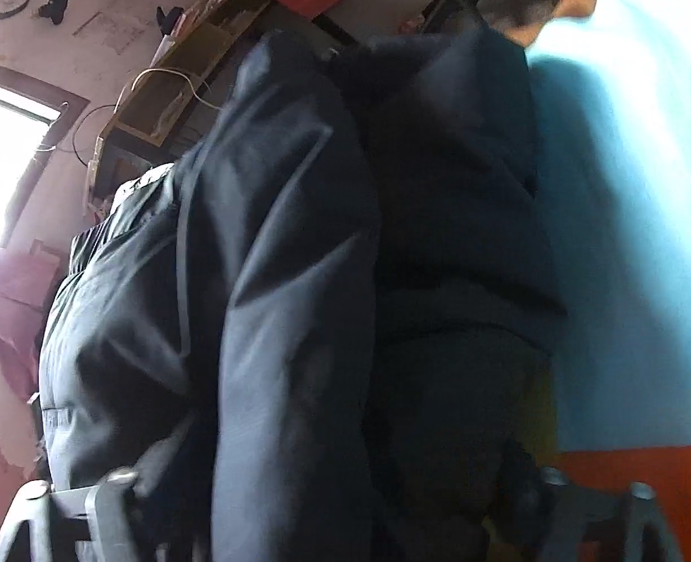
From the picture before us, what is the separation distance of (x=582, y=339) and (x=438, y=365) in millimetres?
54

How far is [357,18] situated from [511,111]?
1.622 meters

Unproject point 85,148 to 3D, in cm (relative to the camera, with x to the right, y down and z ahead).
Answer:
(-86.5, -47.4, 86.8)

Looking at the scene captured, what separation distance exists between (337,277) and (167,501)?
0.070 metres

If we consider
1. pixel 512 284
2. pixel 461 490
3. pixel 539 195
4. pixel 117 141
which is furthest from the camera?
pixel 117 141

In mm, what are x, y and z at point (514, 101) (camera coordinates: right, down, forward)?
(61, -67, 103)

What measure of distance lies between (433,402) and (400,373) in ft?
0.036

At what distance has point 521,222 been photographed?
0.305 ft

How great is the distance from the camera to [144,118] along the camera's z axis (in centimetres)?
69.9

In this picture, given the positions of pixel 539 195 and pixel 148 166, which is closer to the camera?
pixel 539 195

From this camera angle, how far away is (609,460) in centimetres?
7.1

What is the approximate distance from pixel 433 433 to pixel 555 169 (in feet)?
0.331

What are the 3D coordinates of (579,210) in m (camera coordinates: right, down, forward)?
(0.080, -0.026, 0.097)

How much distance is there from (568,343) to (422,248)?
5.8cm

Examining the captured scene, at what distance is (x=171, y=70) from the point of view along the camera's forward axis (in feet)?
2.368

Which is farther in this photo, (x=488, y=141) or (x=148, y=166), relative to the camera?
(x=148, y=166)

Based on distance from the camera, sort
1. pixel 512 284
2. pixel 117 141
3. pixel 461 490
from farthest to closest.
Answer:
pixel 117 141 > pixel 512 284 > pixel 461 490

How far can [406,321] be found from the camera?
0.284ft

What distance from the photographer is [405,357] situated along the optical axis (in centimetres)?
8.3

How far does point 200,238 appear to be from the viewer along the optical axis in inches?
4.16

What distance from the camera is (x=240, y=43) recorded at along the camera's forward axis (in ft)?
3.109

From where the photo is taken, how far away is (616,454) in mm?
71

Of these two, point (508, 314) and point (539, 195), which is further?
point (539, 195)
